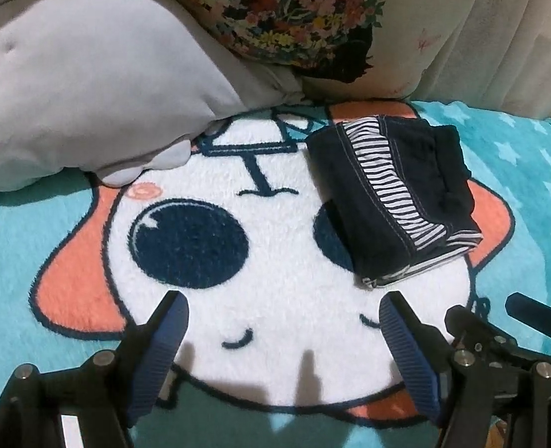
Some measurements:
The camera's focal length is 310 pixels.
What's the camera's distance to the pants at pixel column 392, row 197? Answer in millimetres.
It's 243 millimetres away.
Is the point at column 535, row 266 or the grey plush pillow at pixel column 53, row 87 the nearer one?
The grey plush pillow at pixel column 53, row 87, I think.
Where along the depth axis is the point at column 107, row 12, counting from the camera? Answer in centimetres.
About 17.9 centimetres from the camera.
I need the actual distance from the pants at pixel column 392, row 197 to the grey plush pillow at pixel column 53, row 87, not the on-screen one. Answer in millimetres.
Best guess: 298 millimetres.
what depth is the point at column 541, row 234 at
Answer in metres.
It's about 0.287 metres away.
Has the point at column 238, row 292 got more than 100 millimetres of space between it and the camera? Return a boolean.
true
